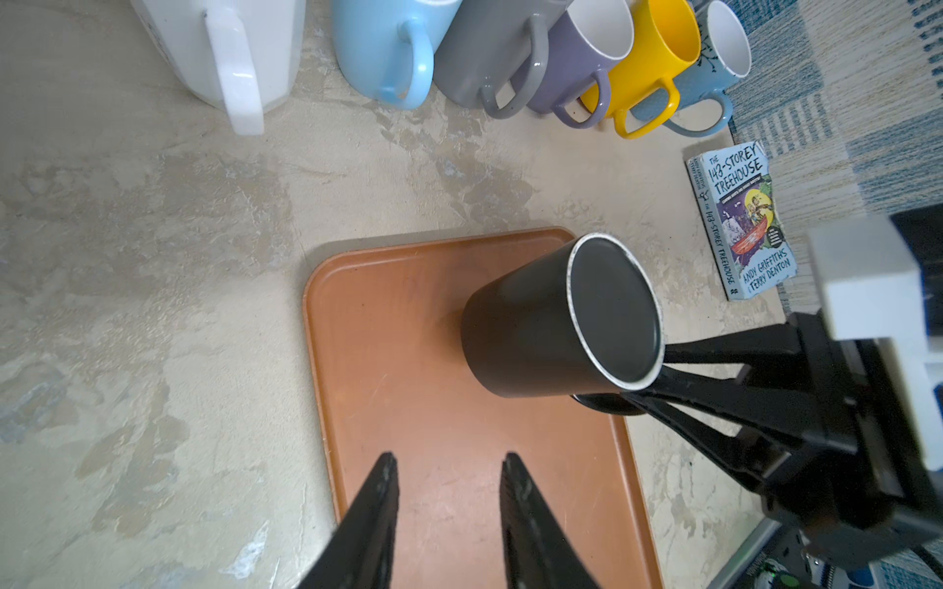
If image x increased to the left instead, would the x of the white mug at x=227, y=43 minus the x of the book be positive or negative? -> positive
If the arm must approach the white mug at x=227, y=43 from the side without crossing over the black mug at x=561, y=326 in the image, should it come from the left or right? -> left
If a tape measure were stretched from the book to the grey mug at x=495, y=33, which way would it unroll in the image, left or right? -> left
